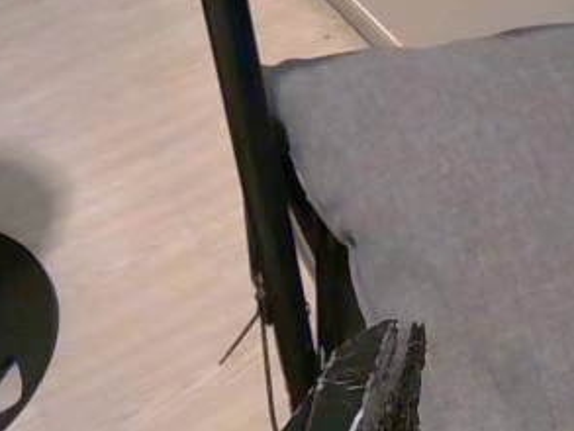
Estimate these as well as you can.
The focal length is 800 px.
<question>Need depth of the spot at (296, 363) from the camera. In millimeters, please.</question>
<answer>~431 mm.</answer>
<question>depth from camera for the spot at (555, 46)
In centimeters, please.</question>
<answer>~36.8 cm.</answer>
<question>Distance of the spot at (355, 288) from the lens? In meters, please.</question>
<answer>~0.377 m.</answer>
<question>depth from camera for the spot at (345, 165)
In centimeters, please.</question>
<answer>~37.3 cm.</answer>
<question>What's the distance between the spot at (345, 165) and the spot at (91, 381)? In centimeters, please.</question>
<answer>~59.8 cm.</answer>
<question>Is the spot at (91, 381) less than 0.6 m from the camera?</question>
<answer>No.</answer>
